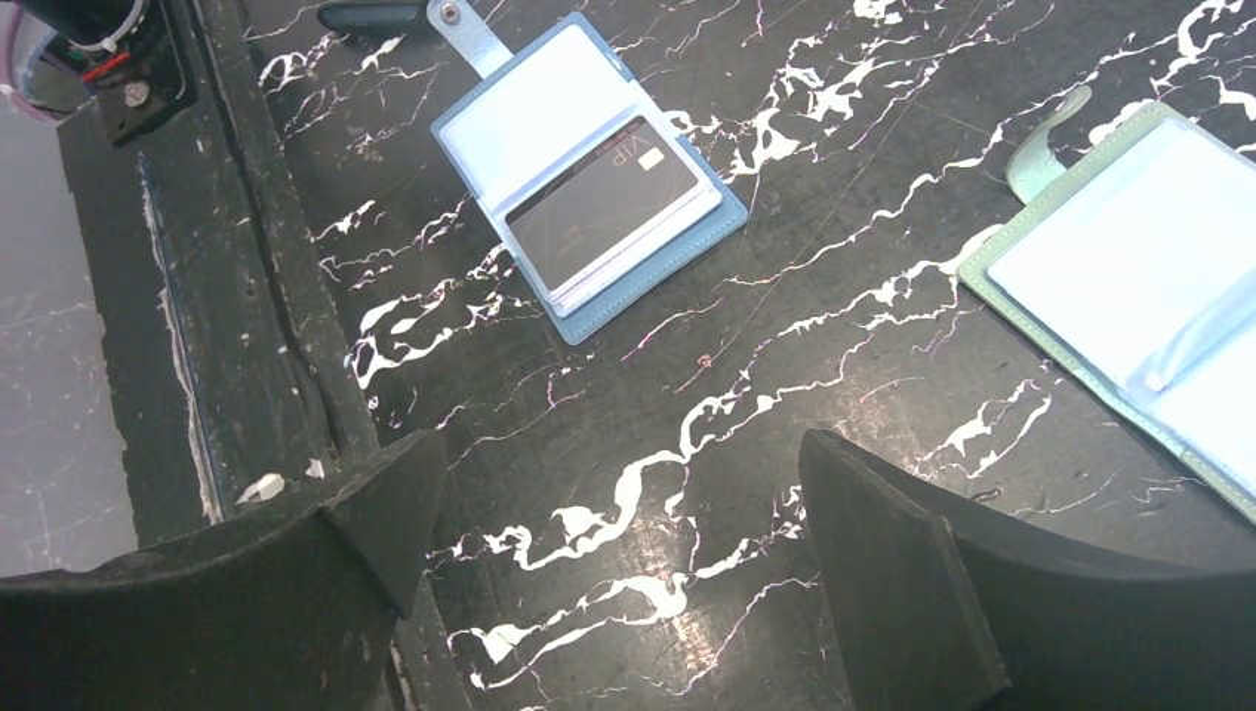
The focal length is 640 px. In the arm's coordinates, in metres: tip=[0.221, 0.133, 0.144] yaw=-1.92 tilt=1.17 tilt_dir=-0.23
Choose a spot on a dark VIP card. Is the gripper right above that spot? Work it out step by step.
Dark VIP card: pixel (625, 181)
Spot straight below the gripper: (704, 491)
Gap right in the image: about -0.029 m
Gap up in the image: about 0.145 m
Image right, in the arm's axes = (cos(yaw), sin(yaw)) = (cos(-1.92), sin(-1.92)) = (-0.342, -0.940)
Image up, in the arm's axes = (-sin(yaw), cos(yaw)) = (0.940, -0.342)
Move = gap right * image right + gap up * image up = -0.029 * (-0.342, -0.940) + 0.145 * (0.940, -0.342) = (0.146, -0.022) m
Target = tip + move = (0.221, 0.133) + (0.146, -0.022) = (0.367, 0.111) m
Distance to move = sqrt(0.146^2 + (-0.022)^2) = 0.148 m
Lined up (within 0.02 m)? 0.148 >= 0.02, so no
